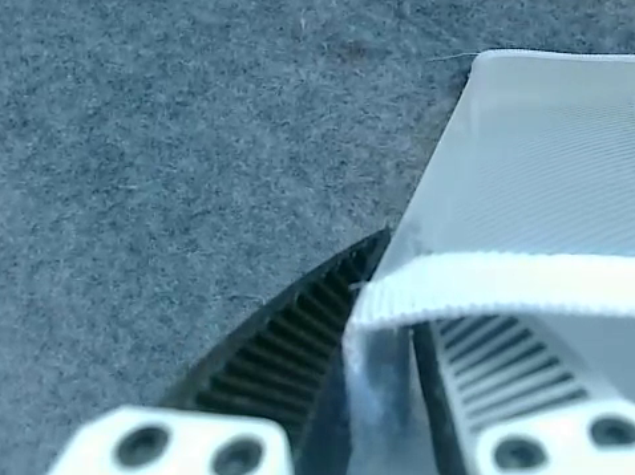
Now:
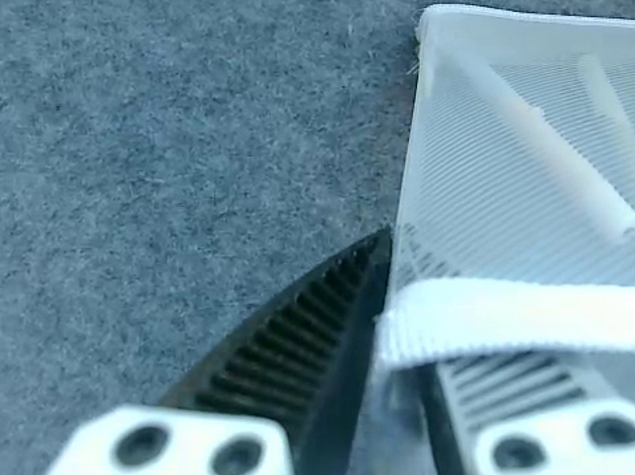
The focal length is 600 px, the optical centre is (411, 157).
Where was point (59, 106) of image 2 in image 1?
[25, 122]
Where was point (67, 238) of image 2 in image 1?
[49, 249]
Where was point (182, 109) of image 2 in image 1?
[147, 115]
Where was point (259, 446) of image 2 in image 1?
on the gripper
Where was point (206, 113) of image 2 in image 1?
[170, 117]
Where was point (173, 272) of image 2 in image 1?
[156, 273]
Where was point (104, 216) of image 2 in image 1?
[83, 226]
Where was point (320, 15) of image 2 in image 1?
[273, 11]
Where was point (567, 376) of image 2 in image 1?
on the gripper
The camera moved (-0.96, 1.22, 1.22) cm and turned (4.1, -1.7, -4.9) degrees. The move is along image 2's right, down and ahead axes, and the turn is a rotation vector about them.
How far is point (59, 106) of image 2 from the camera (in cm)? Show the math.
Same point in image 1: (25, 122)
Lens distortion: small
With the camera's turn undone = (25, 122) rotated by (-4.1, 1.7, 4.9) degrees = (53, 134)
Shift in y = 134 - 106 = 28 px
Pixels from centre = 134 - 157 = -23 px
Depth = (focal length * move down - pixels from centre * move ahead) / shift = (600 * 1.22 - (-23) * 1.22) / 28 = (732 - (-28.06)) / 28 = 760.06 / 28 = 27.1 cm
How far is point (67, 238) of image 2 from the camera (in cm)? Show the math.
Same point in image 1: (49, 249)
Lens distortion: small
With the camera's turn undone = (49, 249) rotated by (-4.1, 1.7, 4.9) degrees = (61, 261)
Shift in y = 261 - 238 = 23 px
Pixels from centre = 261 - 157 = 104 px
Depth = (focal length * move down - pixels from centre * move ahead) / shift = (600 * 1.22 - 104 * 1.22) / 23 = (732 - 126.88) / 23 = 605.12 / 23 = 26.3 cm
